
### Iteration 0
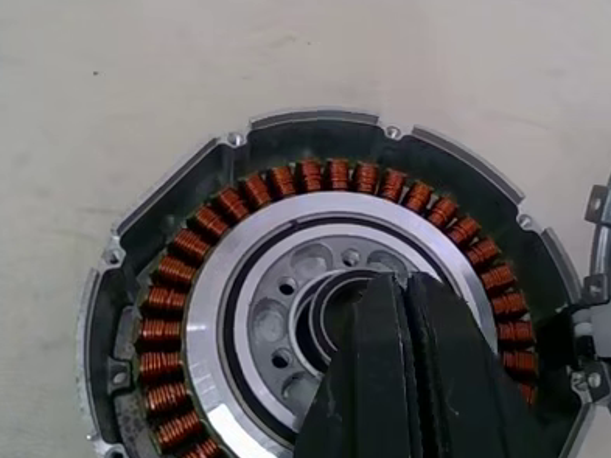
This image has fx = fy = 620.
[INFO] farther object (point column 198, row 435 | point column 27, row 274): point column 27, row 274
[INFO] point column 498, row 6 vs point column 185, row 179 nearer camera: point column 185, row 179
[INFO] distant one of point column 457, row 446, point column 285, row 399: point column 285, row 399
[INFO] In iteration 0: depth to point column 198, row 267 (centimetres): 11.5

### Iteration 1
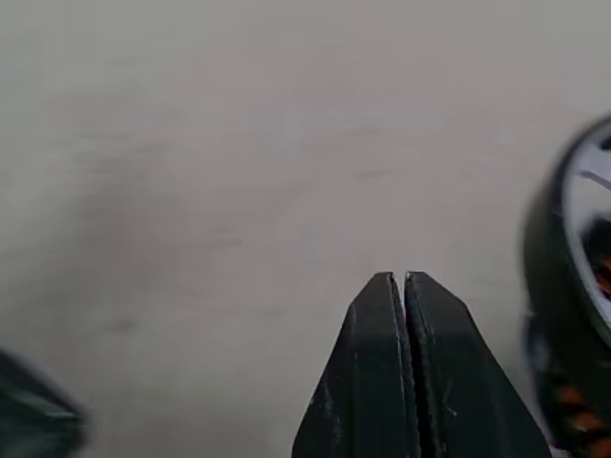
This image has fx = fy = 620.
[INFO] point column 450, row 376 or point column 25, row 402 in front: point column 450, row 376
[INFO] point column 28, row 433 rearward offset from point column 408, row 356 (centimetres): 2.3
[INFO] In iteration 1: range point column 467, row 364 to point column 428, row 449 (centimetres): 1.1
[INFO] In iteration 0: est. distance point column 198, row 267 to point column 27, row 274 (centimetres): 4.2
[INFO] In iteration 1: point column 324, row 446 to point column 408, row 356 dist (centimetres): 1.5
